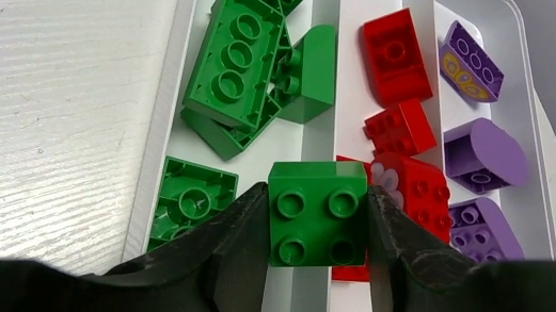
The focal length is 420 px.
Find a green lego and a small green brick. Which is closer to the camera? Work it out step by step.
Green lego: pixel (318, 198), depth: about 13.5 cm
Small green brick: pixel (233, 68), depth: about 18.5 cm
Comparison: 13.5 < 18.5
Closer to the camera: green lego
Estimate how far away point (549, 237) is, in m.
0.289
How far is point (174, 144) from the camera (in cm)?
19.1
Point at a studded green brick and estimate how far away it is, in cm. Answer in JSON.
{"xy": [226, 142], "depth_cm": 18.9}
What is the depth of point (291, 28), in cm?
25.3
